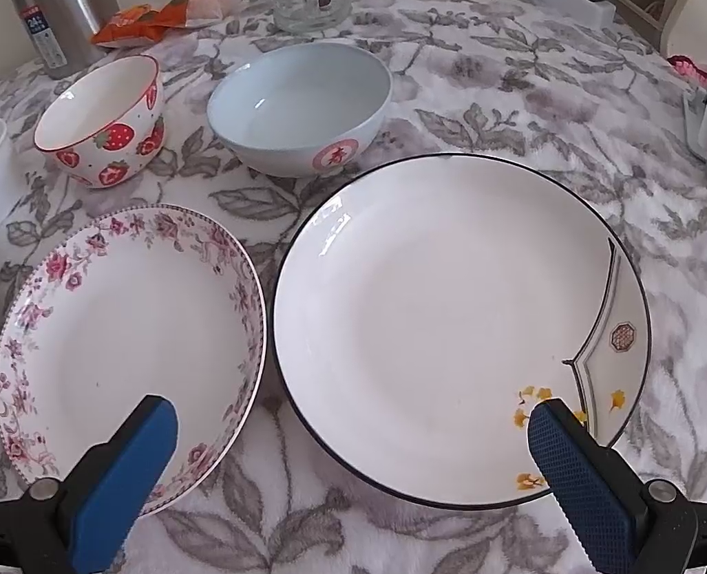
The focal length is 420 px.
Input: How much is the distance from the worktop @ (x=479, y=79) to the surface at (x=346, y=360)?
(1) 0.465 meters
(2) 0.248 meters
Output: 2
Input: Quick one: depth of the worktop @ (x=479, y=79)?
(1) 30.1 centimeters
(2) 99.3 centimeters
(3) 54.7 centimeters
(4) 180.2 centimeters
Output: 1
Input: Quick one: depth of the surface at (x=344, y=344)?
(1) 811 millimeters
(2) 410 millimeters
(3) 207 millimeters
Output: 3
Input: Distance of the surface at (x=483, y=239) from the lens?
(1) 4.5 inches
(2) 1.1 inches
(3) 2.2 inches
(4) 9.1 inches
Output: 4
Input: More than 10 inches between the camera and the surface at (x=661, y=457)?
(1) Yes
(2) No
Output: 2
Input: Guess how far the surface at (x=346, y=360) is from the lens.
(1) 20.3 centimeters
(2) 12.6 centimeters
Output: 1
